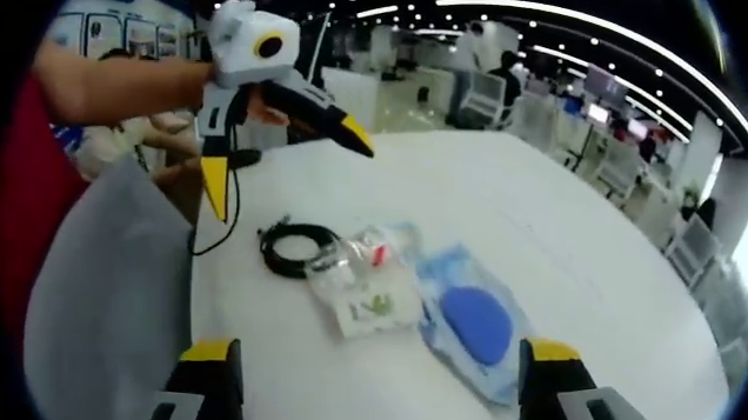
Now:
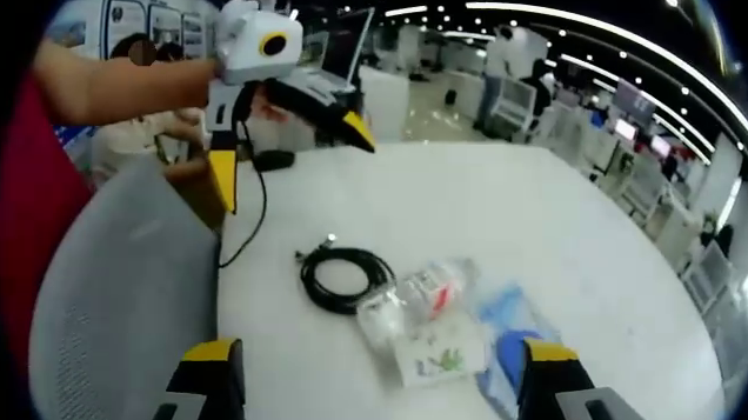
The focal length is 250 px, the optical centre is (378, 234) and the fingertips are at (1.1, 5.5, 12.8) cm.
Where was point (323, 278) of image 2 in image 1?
[280, 249]
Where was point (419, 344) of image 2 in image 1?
[353, 291]
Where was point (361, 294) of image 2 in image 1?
[311, 260]
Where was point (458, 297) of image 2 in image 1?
[394, 254]
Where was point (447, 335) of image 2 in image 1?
[381, 285]
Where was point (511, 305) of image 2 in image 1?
[456, 265]
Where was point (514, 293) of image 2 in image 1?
[459, 255]
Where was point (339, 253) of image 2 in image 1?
[297, 230]
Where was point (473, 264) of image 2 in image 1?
[416, 229]
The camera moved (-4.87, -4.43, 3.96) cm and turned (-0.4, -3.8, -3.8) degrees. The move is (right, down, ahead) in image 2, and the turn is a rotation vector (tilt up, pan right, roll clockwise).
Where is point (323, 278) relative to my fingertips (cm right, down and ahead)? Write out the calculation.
In image 1: (280, 249)
Lens distortion: small
Corrected for the turn = (280, 249) rotated by (0.4, 3.8, 3.8) degrees = (298, 241)
Shift in y = 241 − 278 = -37 px
Pixels from centre = 241 − 234 = 7 px
Depth = (focal length × move down − pixels from centre × move ahead) / shift = (250 × (-4.43) − 7 × 3.96) / (-37) = (-1107.5 − 27.72) / (-37) = -1135.22 / (-37) = 30.7 cm
Right of the camera ≈ -6.9 cm
Down from the camera ≈ 5.6 cm
Offset = (right, down, depth) − fingertips = (-6.9, 5.6, 30.7) − (1.1, 5.5, 12.8) = (-8.0, 0.1, 17.9) cm
Would closing now pinch that exact spot? no
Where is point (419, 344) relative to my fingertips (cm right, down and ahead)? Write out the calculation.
In image 1: (353, 291)
Lens distortion: too large to triangulate
Depth ≈ 20.6 cm
Right of the camera ≈ 3.7 cm
Down from the camera ≈ 9.8 cm
Offset = (right, down, depth) − fingertips = (3.7, 9.8, 20.6) − (1.1, 5.5, 12.8) = (2.6, 4.3, 7.8) cm
Would closing now pinch that exact spot? no
